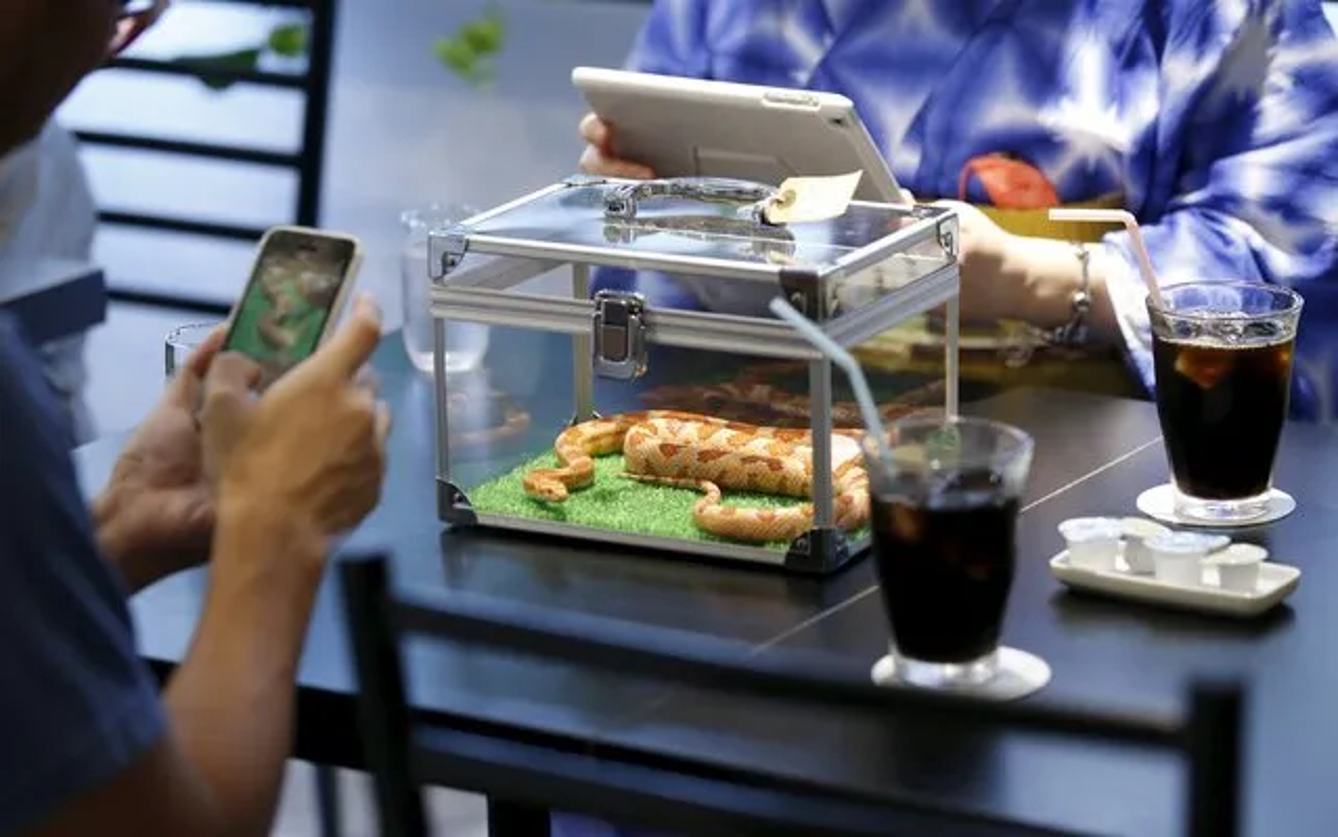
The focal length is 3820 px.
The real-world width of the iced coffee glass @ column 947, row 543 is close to 0.07m.
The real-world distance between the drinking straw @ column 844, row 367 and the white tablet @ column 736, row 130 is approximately 0.49m.
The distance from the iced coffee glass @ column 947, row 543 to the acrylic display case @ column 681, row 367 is 0.32m.
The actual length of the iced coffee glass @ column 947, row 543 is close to 0.13m.
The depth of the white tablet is 2.38m.
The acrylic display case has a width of 0.29m.
